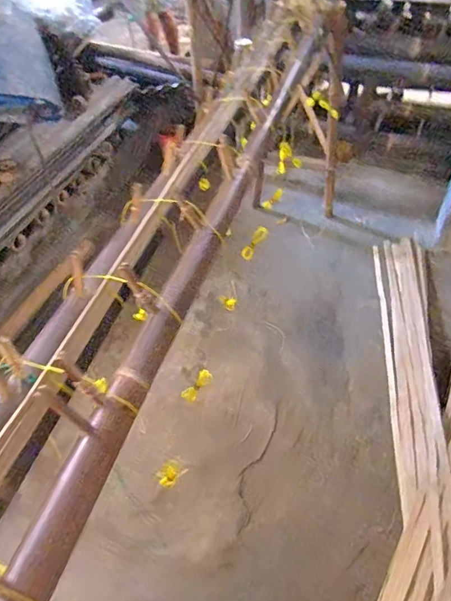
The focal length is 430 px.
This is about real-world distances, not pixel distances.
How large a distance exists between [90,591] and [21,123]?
1.414 meters

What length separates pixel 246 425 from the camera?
138.1 cm

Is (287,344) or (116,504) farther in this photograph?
(287,344)

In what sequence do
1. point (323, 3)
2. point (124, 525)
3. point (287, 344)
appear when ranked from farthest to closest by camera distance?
point (287, 344)
point (323, 3)
point (124, 525)

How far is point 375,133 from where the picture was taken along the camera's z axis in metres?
1.983

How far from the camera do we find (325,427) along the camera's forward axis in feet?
4.394

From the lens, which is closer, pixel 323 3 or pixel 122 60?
pixel 323 3

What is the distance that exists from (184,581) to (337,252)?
1353 millimetres

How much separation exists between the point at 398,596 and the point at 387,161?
1682 millimetres

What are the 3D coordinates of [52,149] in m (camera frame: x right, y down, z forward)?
(-0.691, -0.603, 1.703)

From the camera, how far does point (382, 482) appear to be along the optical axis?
121.4 cm

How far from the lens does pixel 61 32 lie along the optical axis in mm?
1732

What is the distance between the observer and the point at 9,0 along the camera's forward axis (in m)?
1.472

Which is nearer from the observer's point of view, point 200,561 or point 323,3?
point 200,561

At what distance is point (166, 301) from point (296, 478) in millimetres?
915

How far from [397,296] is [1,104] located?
1.522 m

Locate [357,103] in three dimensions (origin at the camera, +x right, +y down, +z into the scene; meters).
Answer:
(0.628, -0.936, 2.028)

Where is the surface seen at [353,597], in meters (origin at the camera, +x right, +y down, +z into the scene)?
(0.315, 0.731, 1.058)

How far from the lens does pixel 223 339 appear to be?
1.635 m

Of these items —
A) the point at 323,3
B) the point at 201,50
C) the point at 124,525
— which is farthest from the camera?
the point at 201,50

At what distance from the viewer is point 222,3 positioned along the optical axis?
79.18 inches

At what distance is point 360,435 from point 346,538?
0.295 m

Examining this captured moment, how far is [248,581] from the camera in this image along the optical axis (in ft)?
3.818
